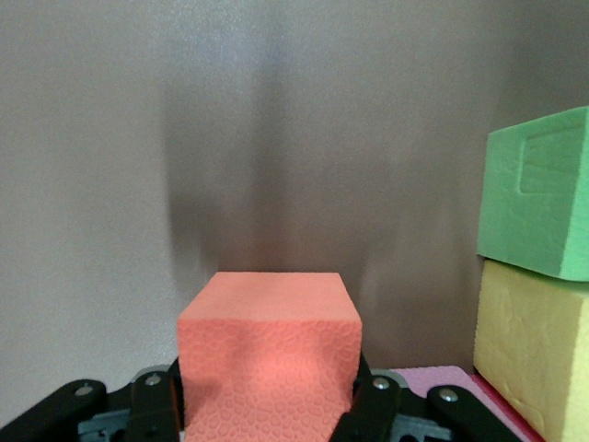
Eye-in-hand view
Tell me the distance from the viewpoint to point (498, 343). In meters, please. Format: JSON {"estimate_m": 0.166}
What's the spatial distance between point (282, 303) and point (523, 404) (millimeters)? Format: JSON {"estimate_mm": 112}
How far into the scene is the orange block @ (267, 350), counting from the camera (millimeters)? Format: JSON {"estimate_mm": 114}
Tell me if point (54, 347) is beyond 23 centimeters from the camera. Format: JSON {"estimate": false}
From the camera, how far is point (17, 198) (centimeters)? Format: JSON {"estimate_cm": 16.4}
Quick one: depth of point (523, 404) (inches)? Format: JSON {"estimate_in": 5.8}
